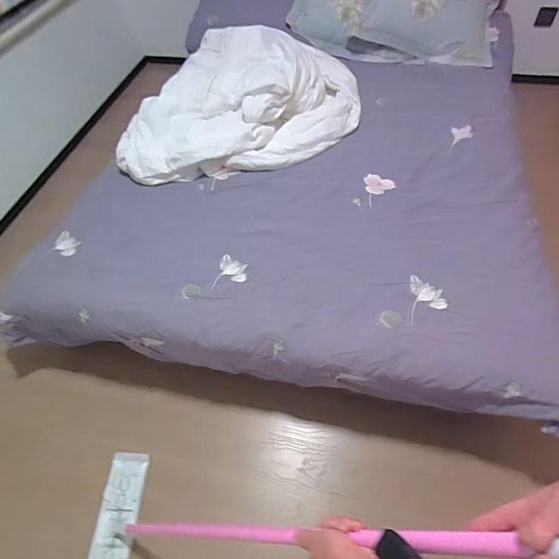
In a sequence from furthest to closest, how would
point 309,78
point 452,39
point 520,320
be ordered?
point 452,39
point 309,78
point 520,320

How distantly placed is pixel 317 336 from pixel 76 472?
2.934 ft

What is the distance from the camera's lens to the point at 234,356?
1.10m

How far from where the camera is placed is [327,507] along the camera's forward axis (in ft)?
3.62

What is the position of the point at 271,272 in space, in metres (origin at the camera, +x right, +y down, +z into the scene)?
(-0.026, -0.020, 1.205)

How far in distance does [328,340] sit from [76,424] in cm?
92.7

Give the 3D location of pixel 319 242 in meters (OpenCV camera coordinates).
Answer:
(0.130, -0.120, 1.263)

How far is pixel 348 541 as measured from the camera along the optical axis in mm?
500

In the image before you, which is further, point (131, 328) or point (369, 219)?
point (369, 219)

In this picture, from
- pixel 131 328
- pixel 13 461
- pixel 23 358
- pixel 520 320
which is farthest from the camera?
pixel 23 358

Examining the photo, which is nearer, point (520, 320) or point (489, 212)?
point (520, 320)

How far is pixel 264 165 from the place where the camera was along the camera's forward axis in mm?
1513

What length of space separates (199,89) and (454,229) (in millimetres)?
1191

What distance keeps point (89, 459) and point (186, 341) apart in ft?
1.82

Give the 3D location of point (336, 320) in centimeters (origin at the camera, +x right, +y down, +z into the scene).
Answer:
(15.7, 11.3, 107.3)

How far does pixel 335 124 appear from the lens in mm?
1646

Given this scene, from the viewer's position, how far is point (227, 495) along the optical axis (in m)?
1.12

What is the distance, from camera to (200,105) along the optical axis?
5.390 ft

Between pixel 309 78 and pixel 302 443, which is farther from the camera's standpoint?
pixel 309 78

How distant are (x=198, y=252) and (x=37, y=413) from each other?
818mm

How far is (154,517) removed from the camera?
3.559 feet

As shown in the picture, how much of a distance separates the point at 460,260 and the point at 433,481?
65.2 cm

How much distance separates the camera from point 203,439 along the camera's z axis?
3.990ft
